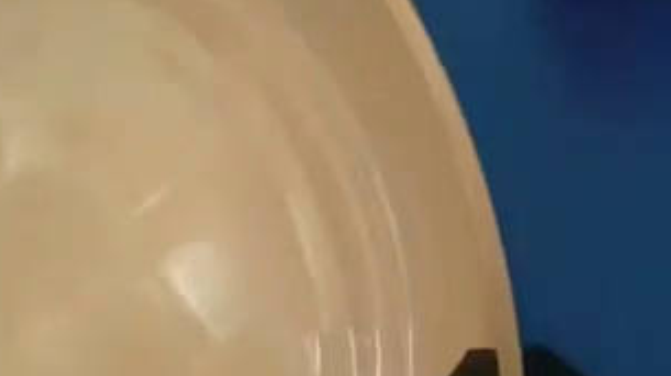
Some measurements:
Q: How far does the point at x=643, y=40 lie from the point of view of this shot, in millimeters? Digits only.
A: 226
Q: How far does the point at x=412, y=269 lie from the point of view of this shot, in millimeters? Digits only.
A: 116
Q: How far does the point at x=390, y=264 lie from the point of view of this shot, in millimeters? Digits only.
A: 119
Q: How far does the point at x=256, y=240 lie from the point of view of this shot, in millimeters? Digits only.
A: 135
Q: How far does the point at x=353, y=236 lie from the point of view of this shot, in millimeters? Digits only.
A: 124
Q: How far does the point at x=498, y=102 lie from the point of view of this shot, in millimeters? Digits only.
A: 234
